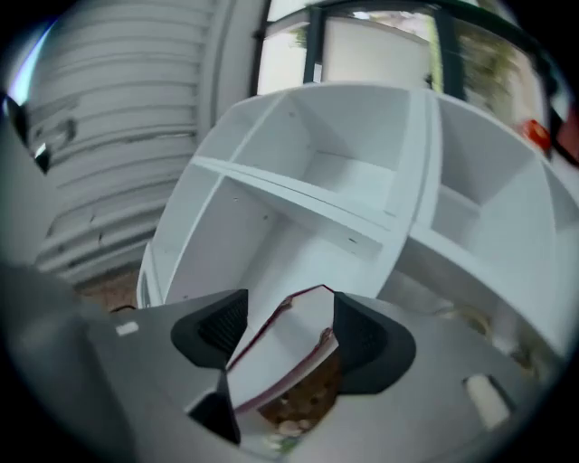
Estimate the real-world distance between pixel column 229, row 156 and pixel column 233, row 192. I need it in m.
Estimated: 0.331 metres.
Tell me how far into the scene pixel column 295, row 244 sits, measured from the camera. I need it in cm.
Somewhere near 41.5 centimetres.
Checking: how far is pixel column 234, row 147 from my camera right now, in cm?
Looks like 51.7 centimetres.
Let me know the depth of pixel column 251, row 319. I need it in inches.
15.9 inches.
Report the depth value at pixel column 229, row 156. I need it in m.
Around 0.519 metres.
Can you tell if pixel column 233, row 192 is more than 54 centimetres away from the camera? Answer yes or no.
no
